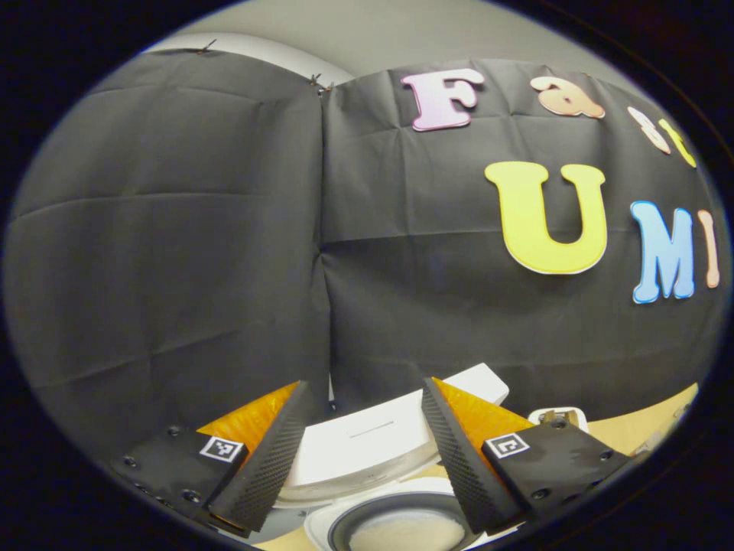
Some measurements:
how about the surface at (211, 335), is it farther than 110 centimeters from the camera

no

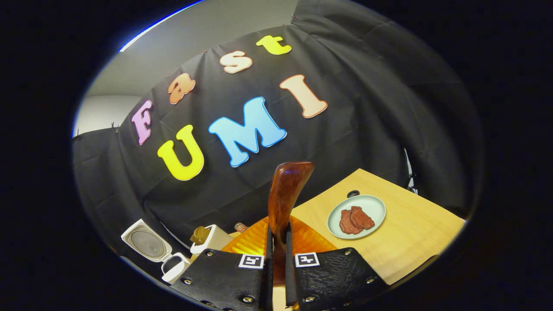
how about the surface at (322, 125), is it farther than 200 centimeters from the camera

no

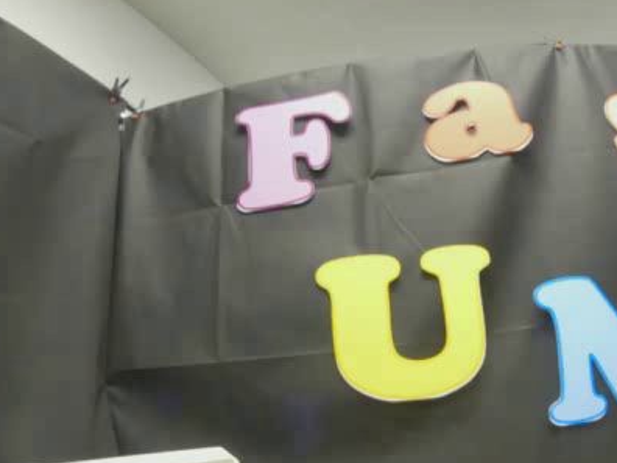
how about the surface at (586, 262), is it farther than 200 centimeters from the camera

no

